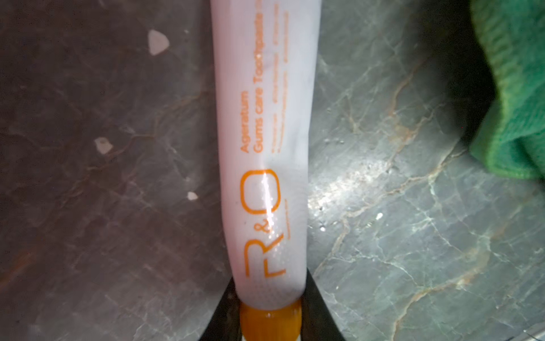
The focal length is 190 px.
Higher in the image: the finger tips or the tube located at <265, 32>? the tube located at <265, 32>
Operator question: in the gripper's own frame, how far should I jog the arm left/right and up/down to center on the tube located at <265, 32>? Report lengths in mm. 2 to the left, 97 up
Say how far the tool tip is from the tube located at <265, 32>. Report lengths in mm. 98
